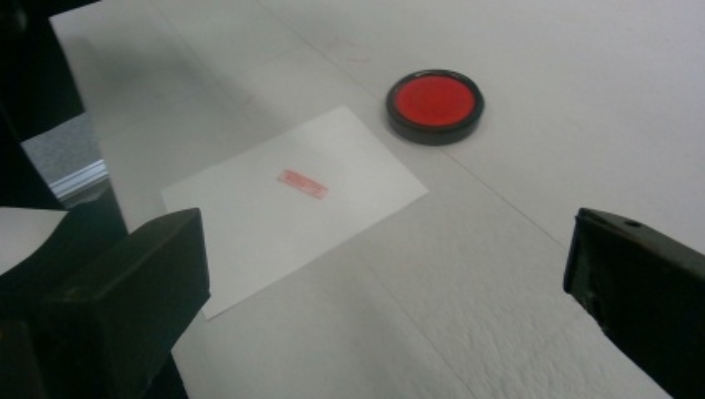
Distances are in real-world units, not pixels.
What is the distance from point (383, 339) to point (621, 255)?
4.94 inches

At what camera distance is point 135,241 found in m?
0.071

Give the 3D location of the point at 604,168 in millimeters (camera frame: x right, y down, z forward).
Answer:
(159, -19, 225)

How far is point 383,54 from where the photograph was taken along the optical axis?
318 mm

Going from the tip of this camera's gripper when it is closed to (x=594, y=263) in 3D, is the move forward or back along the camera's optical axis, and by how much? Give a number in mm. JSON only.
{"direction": "back", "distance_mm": 31}

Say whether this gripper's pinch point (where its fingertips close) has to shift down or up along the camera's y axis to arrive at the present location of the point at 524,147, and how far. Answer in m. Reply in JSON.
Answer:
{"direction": "up", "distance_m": 0.041}

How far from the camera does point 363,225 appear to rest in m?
0.217

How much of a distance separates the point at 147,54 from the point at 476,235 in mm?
347

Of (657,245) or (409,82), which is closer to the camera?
(657,245)

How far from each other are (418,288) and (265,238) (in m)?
0.094

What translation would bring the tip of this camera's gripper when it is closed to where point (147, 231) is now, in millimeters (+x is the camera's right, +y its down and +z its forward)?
(-52, 0, -37)

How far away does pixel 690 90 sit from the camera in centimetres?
25.8

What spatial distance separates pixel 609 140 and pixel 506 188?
8.4 cm

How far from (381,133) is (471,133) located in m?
0.062

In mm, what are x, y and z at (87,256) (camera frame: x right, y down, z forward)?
(-177, 39, 240)

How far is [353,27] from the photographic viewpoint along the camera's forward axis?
13.68 inches

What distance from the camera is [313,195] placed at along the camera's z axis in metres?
0.233

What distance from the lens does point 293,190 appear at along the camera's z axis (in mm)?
237

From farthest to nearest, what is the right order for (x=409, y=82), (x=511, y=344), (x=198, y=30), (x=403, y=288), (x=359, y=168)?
(x=198, y=30) → (x=409, y=82) → (x=359, y=168) → (x=403, y=288) → (x=511, y=344)

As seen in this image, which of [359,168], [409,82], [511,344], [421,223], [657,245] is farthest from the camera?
[409,82]

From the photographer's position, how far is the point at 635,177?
220 millimetres

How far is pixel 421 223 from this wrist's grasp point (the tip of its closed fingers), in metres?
0.107

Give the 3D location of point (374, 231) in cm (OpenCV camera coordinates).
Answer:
(1.4, 2.0, 21.4)

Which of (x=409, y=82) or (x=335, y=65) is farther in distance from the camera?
(x=335, y=65)

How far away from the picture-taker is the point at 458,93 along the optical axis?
0.260 metres

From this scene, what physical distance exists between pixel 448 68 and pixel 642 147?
0.147m

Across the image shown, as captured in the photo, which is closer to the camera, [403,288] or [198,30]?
[403,288]
